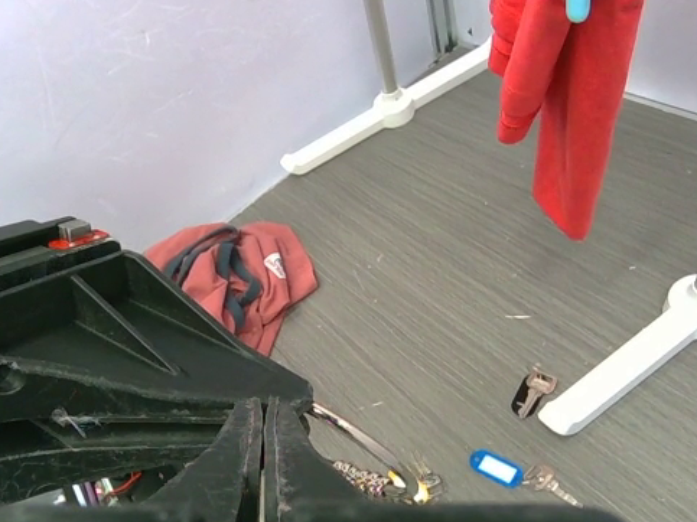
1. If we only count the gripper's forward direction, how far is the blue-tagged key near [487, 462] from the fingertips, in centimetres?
Approx. 16.8 centimetres.
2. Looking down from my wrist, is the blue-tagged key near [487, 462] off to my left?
No.
